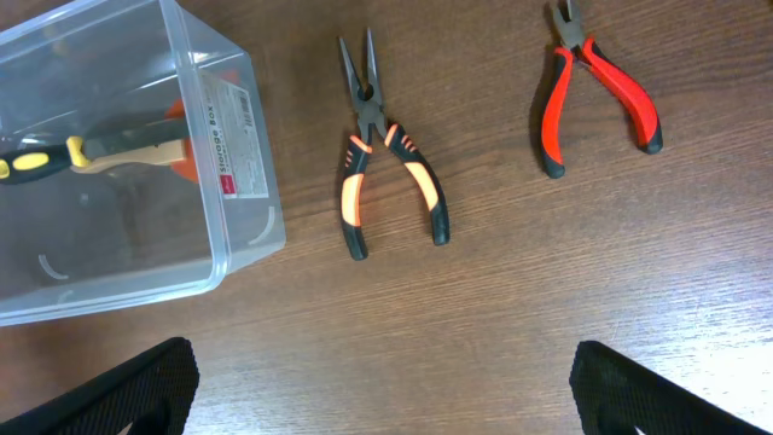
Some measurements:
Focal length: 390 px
- Does the red-handled pliers at (623, 86) lie within pixel columns width / 2 to width?
- yes
- Hooking the container at (125, 237) and towing it rightward across the picture would take it which way, away from the centre or toward the centre?
- toward the centre
